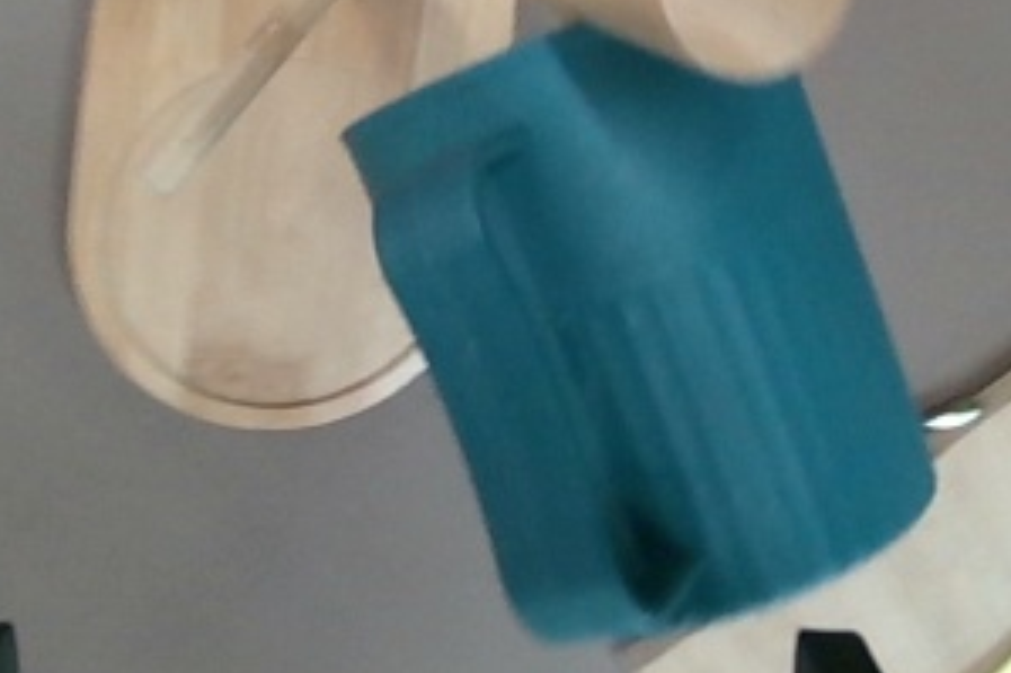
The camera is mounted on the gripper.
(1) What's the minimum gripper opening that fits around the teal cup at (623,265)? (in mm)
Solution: 73mm
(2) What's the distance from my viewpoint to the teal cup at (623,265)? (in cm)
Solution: 19.9cm
